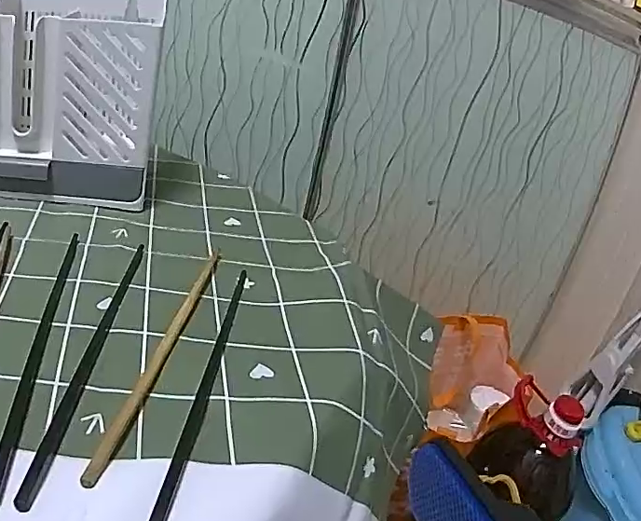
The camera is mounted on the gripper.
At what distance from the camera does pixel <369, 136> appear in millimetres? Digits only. 791
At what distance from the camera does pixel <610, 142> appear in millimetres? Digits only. 790
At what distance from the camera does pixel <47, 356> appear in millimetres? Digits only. 302
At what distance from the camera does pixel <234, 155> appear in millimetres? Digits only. 819
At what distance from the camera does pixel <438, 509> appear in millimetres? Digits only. 103
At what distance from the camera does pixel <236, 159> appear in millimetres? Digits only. 822
